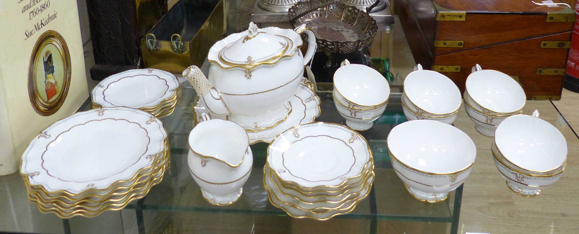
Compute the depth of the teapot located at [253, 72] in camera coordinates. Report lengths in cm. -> Approx. 95 cm
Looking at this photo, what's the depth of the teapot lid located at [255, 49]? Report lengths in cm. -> Approx. 96 cm
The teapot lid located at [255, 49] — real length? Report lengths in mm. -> Approx. 110 mm
